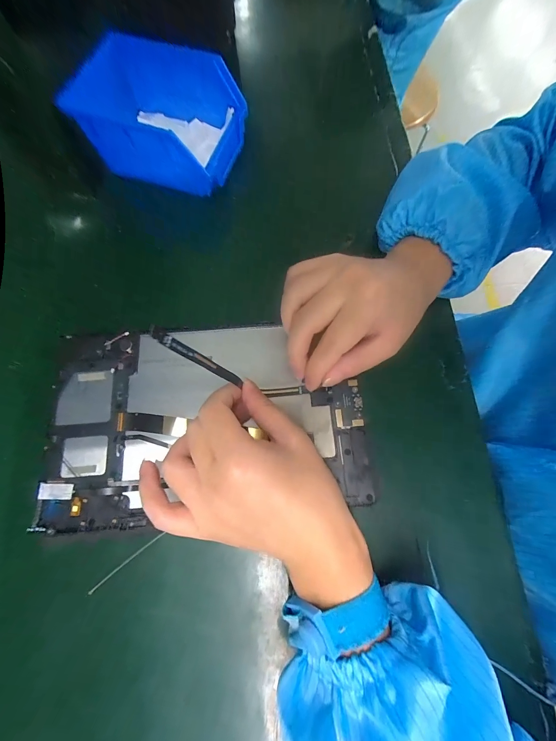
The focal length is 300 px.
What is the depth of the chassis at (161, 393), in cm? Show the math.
Edge pixels: (47, 440), (363, 408)
Real size ≈ 24.6 cm
Size in the image = √((363 − 47)² + (440 − 408)²) = 318 px
Distance from the camera = focal length × real size ÷ size in the image = 300 × 24.6 ÷ 318 = 23.2 cm
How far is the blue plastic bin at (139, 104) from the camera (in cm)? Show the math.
Edge pixels: (57, 94), (244, 143)
Real size ≈ 19.5 cm
Size in the image = √((244 − 57)² + (143 − 94)²) = 193 px
Distance from the camera = focal length × real size ÷ size in the image = 300 × 19.5 ÷ 193 = 30.3 cm
